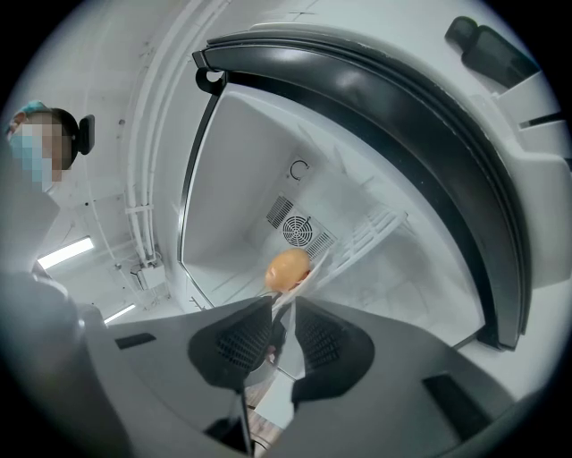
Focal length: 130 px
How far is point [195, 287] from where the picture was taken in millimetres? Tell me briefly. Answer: Estimated at 287 millimetres.
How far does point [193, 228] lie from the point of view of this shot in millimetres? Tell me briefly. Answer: Close to 245 millimetres.
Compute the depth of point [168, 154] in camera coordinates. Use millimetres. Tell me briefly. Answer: Estimated at 1328 millimetres.
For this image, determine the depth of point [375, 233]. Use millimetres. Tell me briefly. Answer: It's 131 millimetres away.
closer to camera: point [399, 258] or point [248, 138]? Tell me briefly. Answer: The nearer one is point [248, 138].
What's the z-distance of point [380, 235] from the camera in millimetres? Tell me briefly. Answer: It's about 117 millimetres away.
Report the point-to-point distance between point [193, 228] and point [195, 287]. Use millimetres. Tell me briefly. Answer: I get 156 millimetres.
